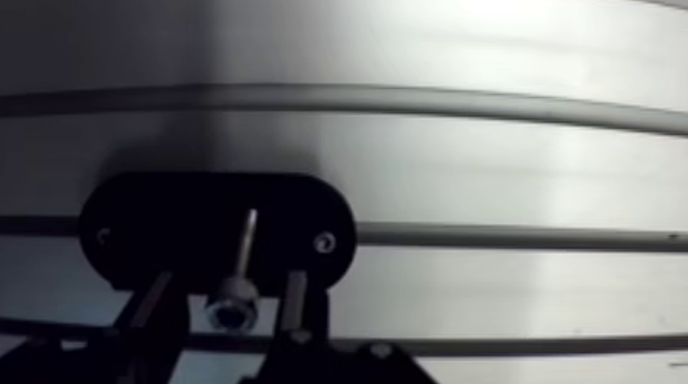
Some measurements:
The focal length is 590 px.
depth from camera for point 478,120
0.205 m
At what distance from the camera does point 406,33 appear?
0.194 m
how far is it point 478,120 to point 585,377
0.129 m
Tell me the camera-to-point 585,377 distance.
0.240 m
